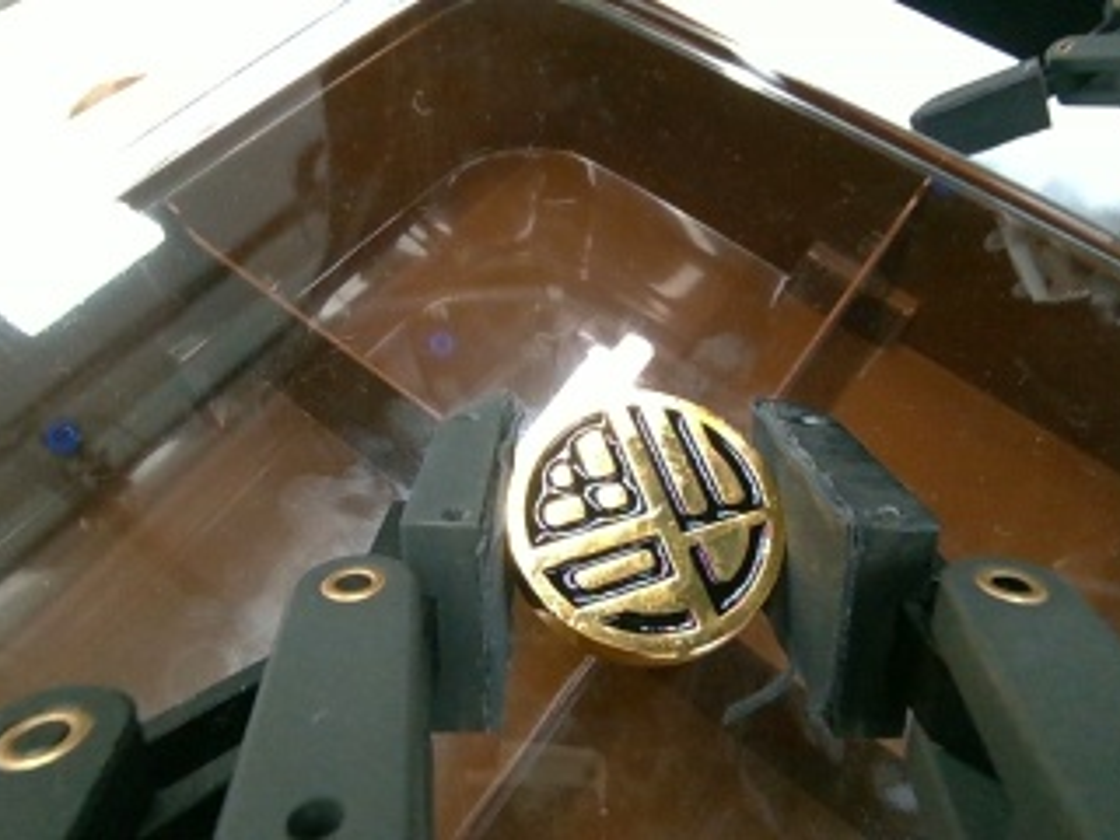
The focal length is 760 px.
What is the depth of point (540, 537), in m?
0.090
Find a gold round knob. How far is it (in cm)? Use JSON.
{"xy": [642, 498], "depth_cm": 9.2}
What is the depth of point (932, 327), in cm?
20.7
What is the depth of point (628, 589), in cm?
8.6
